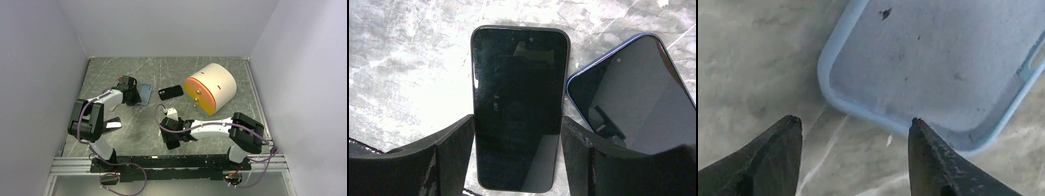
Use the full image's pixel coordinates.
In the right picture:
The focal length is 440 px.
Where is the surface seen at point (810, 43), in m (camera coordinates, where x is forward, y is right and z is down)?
(0.150, -0.021, -0.019)

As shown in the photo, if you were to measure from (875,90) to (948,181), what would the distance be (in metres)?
0.077

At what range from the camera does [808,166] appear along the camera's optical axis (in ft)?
0.565

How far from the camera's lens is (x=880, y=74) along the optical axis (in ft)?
0.529

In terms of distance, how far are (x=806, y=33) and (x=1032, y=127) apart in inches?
4.27

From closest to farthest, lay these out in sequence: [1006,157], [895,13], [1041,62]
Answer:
1. [895,13]
2. [1041,62]
3. [1006,157]

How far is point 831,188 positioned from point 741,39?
72 mm

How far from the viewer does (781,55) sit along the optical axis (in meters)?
0.150

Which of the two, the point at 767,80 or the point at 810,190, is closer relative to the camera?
the point at 767,80

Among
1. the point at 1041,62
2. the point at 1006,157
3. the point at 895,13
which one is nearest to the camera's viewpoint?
the point at 895,13

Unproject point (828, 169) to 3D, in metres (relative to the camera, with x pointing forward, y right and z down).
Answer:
(0.175, -0.017, 0.028)

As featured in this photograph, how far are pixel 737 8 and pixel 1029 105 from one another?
4.92 inches

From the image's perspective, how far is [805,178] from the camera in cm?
17.4

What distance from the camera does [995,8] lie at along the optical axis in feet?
0.528

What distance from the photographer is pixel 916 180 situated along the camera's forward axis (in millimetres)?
130

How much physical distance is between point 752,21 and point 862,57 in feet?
0.131

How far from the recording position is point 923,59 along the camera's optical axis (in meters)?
0.163

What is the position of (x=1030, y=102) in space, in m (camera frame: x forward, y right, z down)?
(0.187, 0.068, 0.002)

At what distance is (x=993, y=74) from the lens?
0.173 metres

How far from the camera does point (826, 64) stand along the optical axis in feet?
0.502

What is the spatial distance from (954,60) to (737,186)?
0.337ft

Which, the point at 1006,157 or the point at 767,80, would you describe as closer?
the point at 767,80
